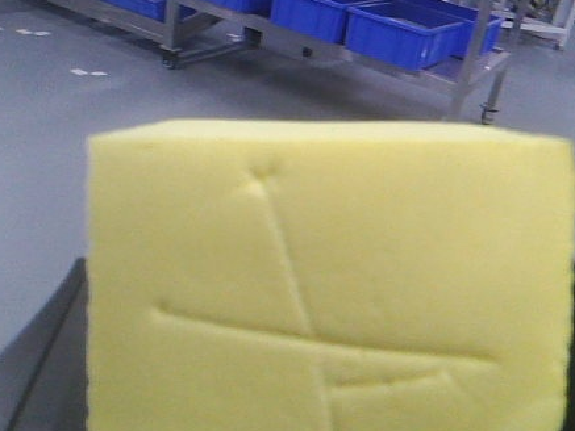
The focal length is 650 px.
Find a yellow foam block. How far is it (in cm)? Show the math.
Location: (332, 263)
Opposite edges: (89, 289), (571, 293)
Size in pixels = sqrt((571 - 89)**2 + (293 - 289)**2) = 482 px
Actual size ~ 6.0 cm
Distance = focal length * actual size / size in pixels = 650 * 6.0 / 482 = 8.1 cm
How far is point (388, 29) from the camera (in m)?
2.397
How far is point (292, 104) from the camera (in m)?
2.868
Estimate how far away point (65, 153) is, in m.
2.190
